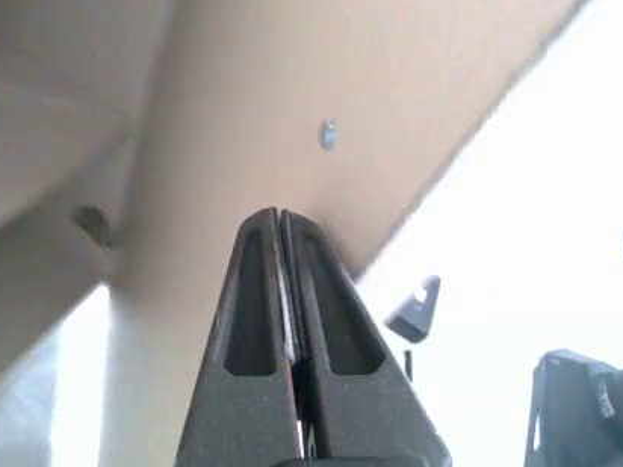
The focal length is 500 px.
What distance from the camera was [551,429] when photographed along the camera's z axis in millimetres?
409

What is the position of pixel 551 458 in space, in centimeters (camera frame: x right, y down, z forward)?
(18.1, 17.2, 39.5)

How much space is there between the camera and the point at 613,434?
39.5 centimetres

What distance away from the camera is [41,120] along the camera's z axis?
46.5 centimetres

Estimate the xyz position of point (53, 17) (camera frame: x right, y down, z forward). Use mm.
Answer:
(-261, -220, 476)

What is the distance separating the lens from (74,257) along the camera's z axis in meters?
0.685

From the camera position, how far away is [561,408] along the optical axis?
1.380ft

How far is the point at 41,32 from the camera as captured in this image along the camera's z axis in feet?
1.600

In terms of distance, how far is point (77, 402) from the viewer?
0.667 m

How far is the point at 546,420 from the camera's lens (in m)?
0.417

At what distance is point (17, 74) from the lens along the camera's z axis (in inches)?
19.02
